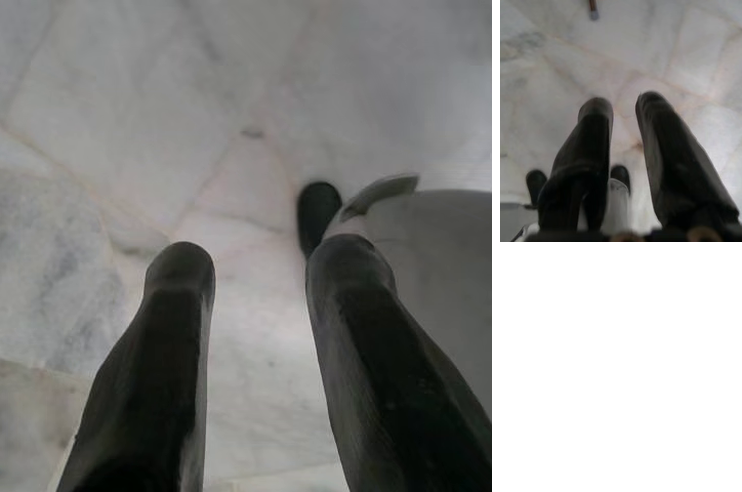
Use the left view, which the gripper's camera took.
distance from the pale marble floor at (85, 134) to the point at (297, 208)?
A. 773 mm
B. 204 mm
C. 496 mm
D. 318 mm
D.
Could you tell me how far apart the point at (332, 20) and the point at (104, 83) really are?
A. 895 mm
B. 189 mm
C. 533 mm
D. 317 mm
D.
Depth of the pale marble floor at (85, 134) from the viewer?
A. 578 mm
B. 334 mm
A.
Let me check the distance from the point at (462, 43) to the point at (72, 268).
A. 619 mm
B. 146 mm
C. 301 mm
A.
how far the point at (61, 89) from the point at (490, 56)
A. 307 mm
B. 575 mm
B.
